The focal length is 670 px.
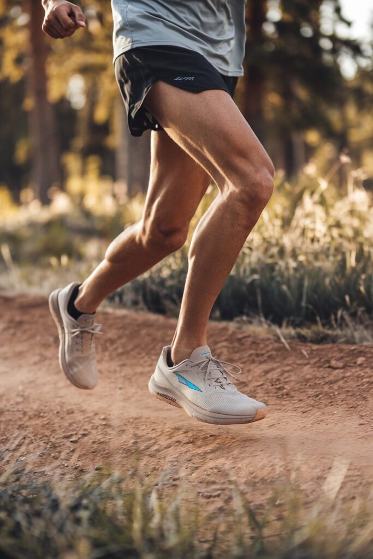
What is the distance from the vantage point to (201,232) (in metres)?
2.42

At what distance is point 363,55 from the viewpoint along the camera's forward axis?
10750mm

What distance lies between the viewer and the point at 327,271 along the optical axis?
387 cm

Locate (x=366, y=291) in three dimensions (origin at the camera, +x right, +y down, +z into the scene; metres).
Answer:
(1.01, 0.07, 3.73)

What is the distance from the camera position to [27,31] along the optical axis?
12.0 meters

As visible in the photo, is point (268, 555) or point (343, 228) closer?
point (268, 555)

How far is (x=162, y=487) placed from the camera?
82.0 inches

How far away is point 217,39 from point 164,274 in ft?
7.41

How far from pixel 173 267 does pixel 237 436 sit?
216cm

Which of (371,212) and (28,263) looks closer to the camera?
(371,212)

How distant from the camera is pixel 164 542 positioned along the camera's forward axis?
157cm

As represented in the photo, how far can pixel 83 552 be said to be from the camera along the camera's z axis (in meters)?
1.50

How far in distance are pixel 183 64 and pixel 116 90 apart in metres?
10.6

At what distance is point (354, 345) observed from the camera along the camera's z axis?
3.34 m

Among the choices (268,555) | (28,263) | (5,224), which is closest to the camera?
(268,555)

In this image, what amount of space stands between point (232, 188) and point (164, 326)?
1.96 m

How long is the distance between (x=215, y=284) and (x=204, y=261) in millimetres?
95

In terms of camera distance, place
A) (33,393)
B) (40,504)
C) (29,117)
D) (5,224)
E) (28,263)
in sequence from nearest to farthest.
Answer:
(40,504) < (33,393) < (28,263) < (5,224) < (29,117)

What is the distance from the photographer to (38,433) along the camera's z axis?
2727 mm

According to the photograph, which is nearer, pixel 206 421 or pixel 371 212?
pixel 206 421

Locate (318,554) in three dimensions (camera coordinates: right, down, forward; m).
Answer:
(0.30, 0.62, 1.51)

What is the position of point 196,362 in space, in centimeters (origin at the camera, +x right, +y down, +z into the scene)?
(4, 31, 251)

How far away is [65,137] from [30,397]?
29035 millimetres
